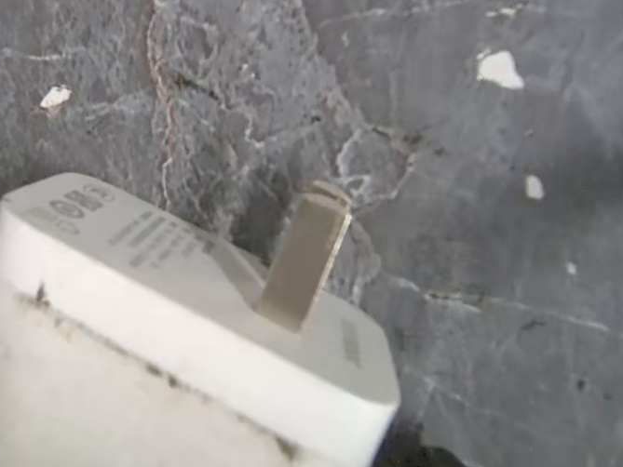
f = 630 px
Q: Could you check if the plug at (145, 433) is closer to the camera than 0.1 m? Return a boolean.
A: True
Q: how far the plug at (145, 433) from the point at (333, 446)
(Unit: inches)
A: About 0.9 in
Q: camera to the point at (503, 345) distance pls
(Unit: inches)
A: About 4.2 in
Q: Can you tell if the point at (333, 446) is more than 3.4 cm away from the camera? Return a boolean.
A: True
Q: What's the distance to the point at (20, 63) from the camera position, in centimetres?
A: About 9.7 cm
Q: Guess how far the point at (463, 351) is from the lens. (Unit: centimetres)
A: About 10.6 cm
